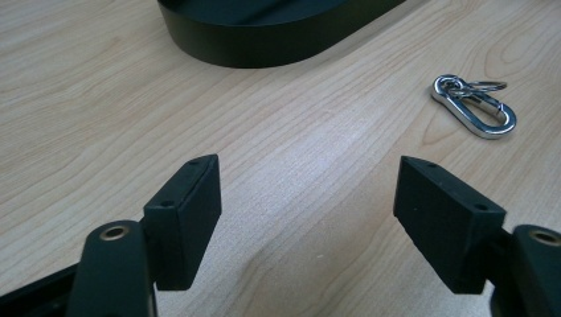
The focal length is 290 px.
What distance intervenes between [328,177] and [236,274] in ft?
0.207

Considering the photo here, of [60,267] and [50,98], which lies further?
[50,98]

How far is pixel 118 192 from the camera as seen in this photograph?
0.477 ft

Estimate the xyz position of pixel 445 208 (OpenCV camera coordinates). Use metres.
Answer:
(0.043, 0.013, 0.075)

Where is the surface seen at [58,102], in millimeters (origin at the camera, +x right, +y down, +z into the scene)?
(-144, -37, 185)

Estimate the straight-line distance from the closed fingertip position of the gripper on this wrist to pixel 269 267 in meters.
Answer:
0.042

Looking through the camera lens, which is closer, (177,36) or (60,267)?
(60,267)

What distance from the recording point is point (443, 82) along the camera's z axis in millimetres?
171

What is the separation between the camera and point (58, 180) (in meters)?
0.151

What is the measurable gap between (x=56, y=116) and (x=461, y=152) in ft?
0.780

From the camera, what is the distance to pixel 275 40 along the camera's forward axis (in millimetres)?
181

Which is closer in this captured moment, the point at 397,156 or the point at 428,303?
the point at 428,303

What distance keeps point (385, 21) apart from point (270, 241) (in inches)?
7.50

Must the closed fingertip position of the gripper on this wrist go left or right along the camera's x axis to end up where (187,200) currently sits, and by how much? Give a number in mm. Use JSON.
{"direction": "left", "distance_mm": 32}

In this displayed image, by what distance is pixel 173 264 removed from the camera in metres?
0.068

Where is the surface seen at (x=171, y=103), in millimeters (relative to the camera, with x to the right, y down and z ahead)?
(-69, -35, 180)

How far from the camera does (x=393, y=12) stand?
0.227 meters

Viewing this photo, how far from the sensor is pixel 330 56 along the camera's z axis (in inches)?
7.85

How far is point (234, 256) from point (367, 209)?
0.210 feet

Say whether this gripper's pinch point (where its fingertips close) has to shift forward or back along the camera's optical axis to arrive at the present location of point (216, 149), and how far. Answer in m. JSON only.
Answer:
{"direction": "forward", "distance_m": 0.044}

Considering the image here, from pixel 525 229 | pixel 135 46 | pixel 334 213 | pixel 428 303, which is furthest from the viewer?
pixel 135 46

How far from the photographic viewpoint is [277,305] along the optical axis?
113 millimetres

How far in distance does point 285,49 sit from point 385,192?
0.364 feet

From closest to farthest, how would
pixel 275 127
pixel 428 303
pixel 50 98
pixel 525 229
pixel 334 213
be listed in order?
pixel 525 229, pixel 428 303, pixel 334 213, pixel 275 127, pixel 50 98

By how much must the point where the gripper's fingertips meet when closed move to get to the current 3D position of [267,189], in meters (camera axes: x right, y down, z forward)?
(-0.016, 0.008, 0.029)

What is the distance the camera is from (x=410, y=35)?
0.210 metres

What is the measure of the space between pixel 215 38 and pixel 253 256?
0.135m
